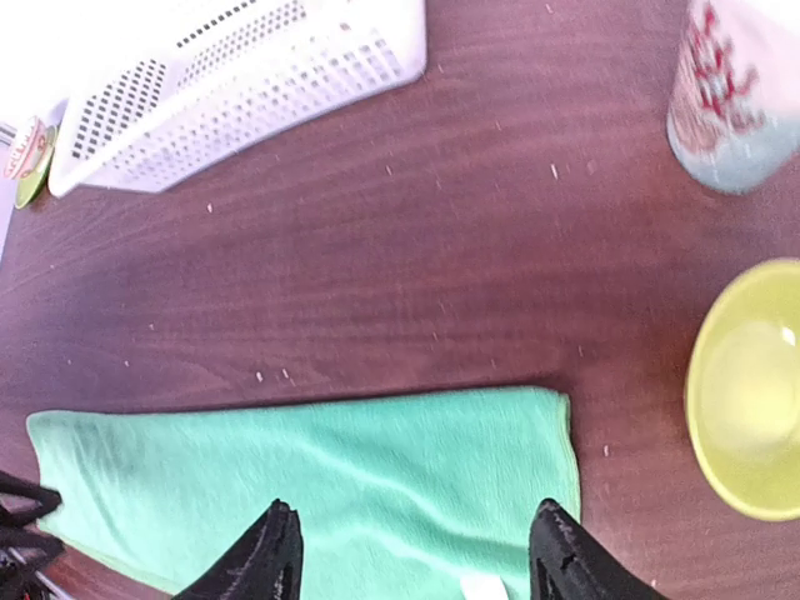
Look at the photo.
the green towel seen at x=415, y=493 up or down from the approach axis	down
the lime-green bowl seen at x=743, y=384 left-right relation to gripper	right
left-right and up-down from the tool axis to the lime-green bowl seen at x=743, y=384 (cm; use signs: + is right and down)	[17.2, 2.1]
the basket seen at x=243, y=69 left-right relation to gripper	left
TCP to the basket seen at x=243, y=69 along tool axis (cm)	17.1
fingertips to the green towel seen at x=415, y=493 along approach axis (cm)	9.1
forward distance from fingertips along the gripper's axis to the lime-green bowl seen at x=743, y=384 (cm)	7.4
